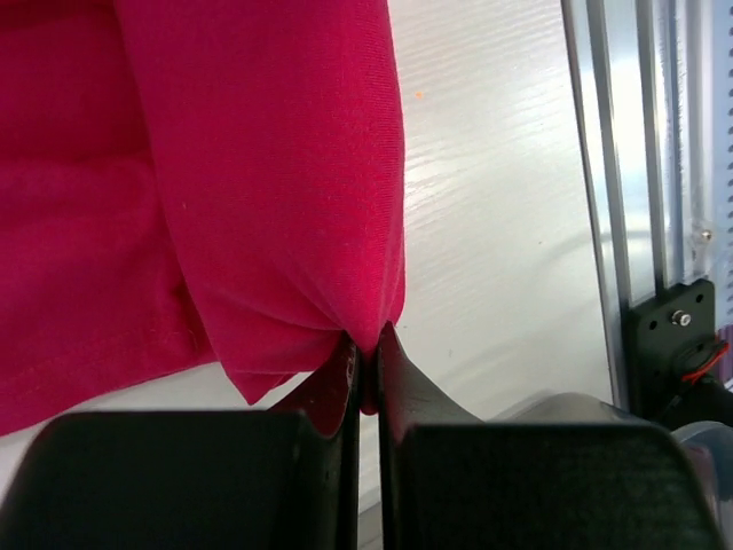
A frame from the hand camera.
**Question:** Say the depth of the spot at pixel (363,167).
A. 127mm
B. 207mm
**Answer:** A

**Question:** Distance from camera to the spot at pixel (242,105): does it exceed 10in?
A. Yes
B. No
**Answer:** B

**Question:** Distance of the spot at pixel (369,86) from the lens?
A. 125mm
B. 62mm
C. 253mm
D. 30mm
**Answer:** A

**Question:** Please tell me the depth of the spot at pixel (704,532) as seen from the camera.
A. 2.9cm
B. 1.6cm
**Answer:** A

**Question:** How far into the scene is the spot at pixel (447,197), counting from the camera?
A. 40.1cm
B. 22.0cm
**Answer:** B

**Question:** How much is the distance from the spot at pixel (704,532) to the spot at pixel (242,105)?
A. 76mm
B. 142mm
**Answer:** B

